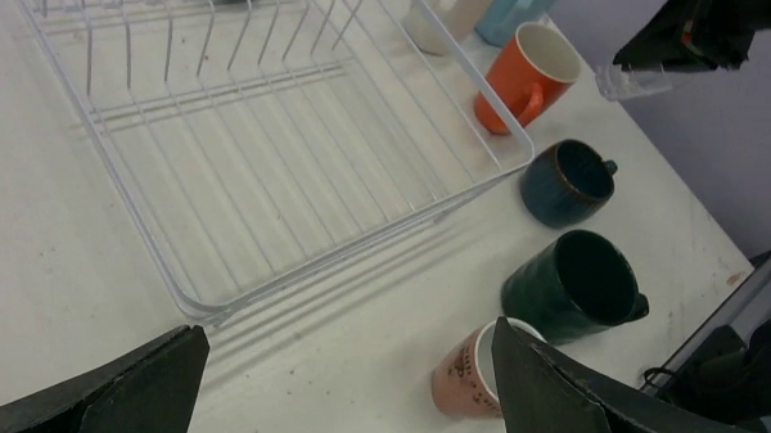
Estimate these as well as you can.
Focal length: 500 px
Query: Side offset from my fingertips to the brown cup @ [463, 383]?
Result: Right: 0.074 metres.
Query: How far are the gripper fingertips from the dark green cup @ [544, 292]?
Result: ~0.311 metres.
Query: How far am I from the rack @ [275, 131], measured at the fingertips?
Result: ~0.363 metres.
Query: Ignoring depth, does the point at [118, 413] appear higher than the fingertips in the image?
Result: No.
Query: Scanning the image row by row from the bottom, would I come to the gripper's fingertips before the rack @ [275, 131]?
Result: Yes.
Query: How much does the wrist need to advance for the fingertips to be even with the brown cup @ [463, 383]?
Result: ~0.092 metres.
